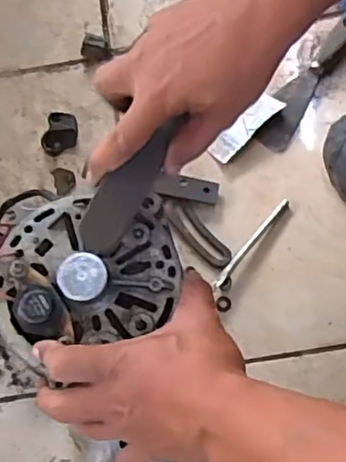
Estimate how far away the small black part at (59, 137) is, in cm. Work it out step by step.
Edges: (56, 112), (56, 156)
True span ≈ 5.4 cm
Apparent span = 156 - 112 = 44 px
Focal length ≈ 610 px
Depth = focal length * true span / apparent span = 610 * 5.4 / 44 = 74.9 cm
